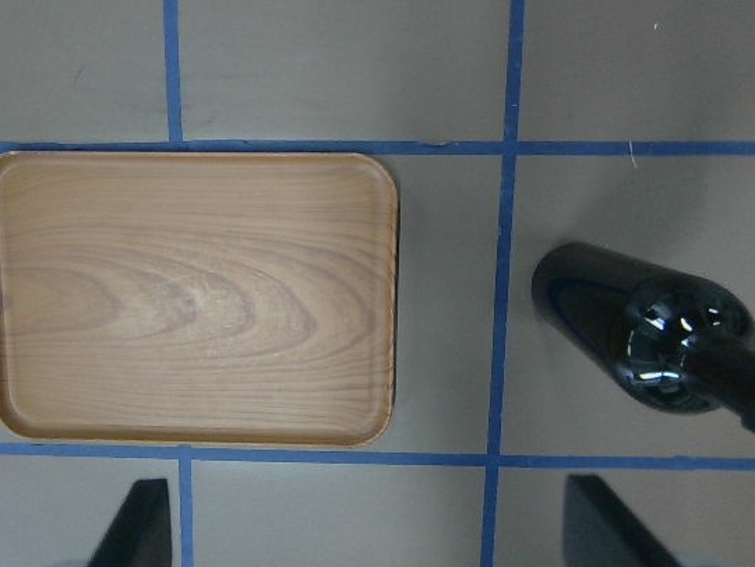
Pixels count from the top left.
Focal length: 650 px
If you read the photo like a line of Hebrew text, does the bottle seen at (669, 334) come before or after the middle? Before.
For the tray seen at (179, 296) to come early in a sideways sweep across the picture, which side should the sweep start on, right or left? Left.
